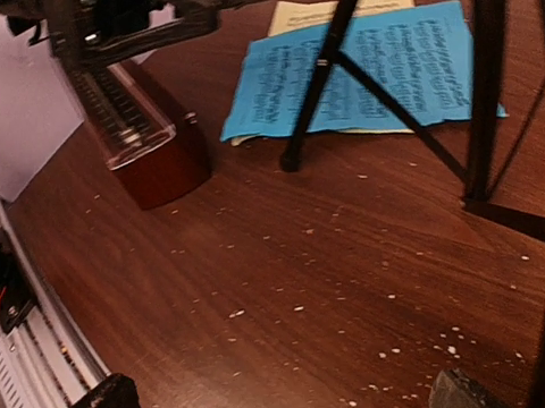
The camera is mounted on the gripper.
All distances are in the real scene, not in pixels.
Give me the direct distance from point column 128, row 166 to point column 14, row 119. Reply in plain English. The segment joining point column 128, row 166 and point column 14, row 119 has a length of 0.381 m.
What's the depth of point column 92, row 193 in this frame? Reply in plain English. Point column 92, row 193 is at a depth of 0.471 m.
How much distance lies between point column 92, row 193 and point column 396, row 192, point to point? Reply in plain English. From point column 92, row 193 to point column 396, row 192 it is 0.377 m.
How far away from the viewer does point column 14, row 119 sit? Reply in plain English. The camera sees point column 14, row 119 at a depth of 0.560 m.
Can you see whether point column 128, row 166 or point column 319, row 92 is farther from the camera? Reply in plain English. Ranking point column 128, row 166 and point column 319, row 92 by depth, the farther comes out as point column 128, row 166.
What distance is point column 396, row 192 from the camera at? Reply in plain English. Looking through the camera, point column 396, row 192 is about 0.319 m away.
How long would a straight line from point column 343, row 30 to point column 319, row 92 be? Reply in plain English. Straight-line distance, point column 343, row 30 to point column 319, row 92: 0.061 m.
